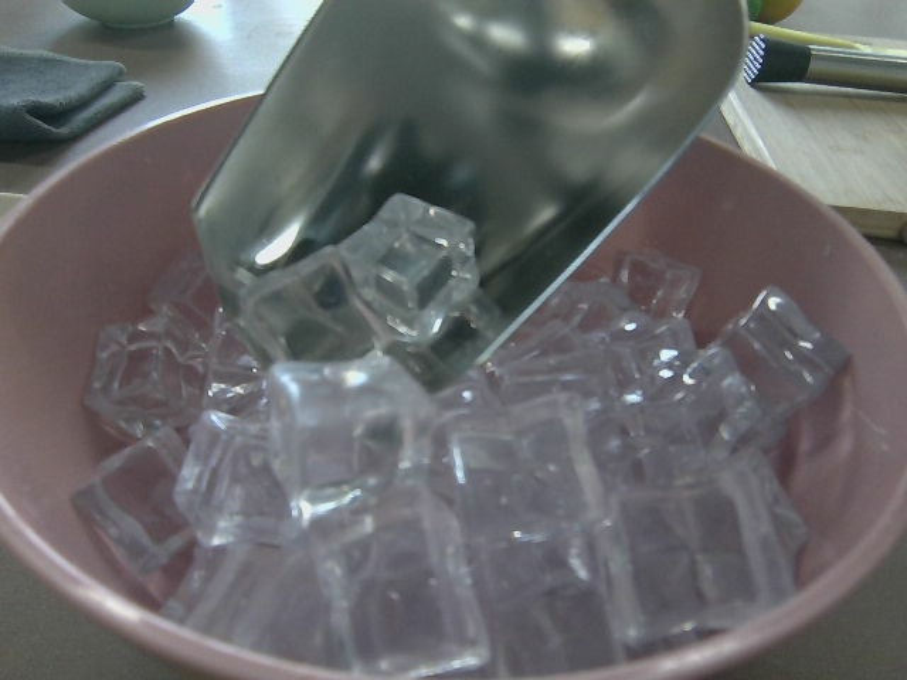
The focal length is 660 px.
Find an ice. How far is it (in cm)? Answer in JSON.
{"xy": [350, 421], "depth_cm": 10.5}
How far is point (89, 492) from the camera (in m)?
0.127
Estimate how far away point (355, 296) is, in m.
0.140
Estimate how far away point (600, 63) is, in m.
0.167
